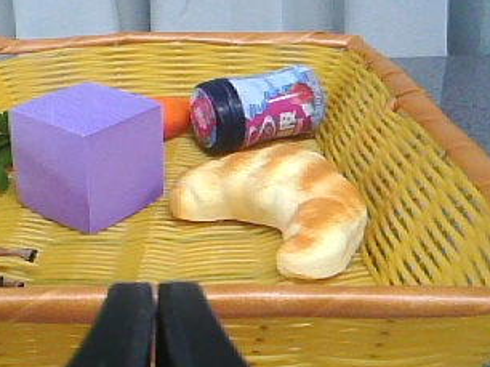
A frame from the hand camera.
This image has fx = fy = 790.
**Question:** Hey, how wide's the cube at (x=87, y=140)? Reply in plain English.
**Answer:** That'd be about 0.079 m.

**Question:** If I'm looking through this camera, how far away is the basket at (x=460, y=266)? Reply in plain English.
**Answer:** Maybe 0.286 m.

**Question:** How far back from the lens is the cube at (x=87, y=140)? Reply in plain English.
**Answer:** It's 0.385 m away.

